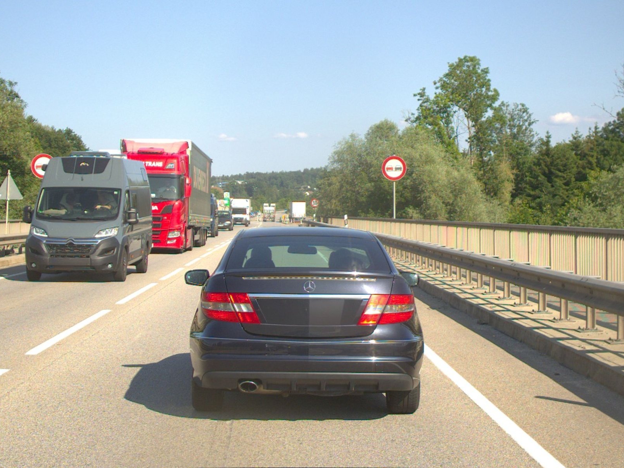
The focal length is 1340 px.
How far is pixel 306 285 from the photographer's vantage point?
28.4ft

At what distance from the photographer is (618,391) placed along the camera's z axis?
37.1ft

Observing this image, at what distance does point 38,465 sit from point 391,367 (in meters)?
2.32

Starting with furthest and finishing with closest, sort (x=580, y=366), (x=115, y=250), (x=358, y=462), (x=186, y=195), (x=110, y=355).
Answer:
(x=186, y=195) → (x=115, y=250) → (x=110, y=355) → (x=580, y=366) → (x=358, y=462)

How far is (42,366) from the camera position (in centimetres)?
1284

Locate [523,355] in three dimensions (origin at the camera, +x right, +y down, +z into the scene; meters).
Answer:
(2.25, 1.28, 14.23)

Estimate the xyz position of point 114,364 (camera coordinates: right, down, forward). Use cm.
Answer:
(-196, 129, 1327)

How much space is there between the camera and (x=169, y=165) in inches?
1836

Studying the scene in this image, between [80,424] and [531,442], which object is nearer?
[531,442]

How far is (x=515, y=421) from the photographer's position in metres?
9.74

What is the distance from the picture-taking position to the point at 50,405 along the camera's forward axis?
10379 mm

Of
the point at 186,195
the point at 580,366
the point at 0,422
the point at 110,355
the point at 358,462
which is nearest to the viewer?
the point at 358,462

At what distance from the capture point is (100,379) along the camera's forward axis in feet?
39.1

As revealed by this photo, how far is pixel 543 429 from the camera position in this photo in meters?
9.38

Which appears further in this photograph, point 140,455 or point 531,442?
point 531,442

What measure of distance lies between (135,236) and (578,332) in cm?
1494

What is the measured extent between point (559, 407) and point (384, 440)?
219 cm

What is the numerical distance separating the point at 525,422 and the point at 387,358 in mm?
1643

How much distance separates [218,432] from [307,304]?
3.91 feet

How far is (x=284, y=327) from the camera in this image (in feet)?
28.7

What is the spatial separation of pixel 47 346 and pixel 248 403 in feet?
21.5

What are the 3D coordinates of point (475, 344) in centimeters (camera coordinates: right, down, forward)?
(186, 126, 1525)

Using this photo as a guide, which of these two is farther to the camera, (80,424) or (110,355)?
(110,355)
